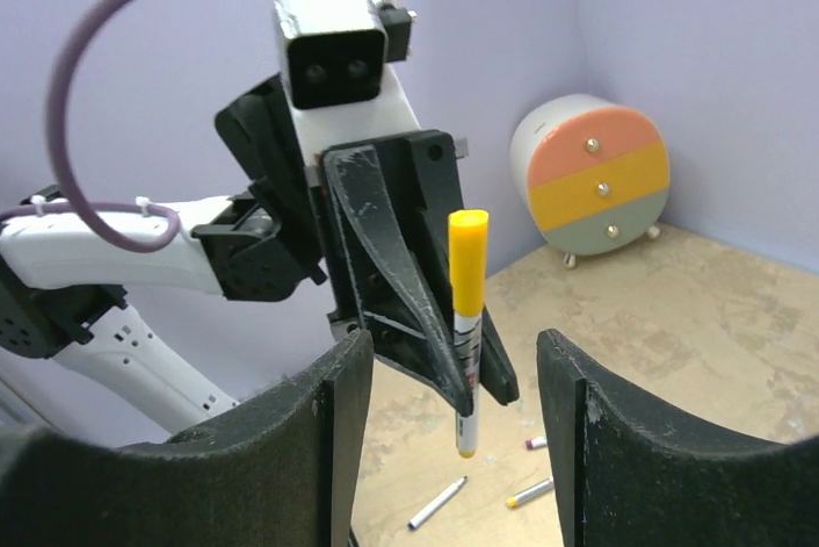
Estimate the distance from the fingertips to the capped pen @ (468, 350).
4 centimeters
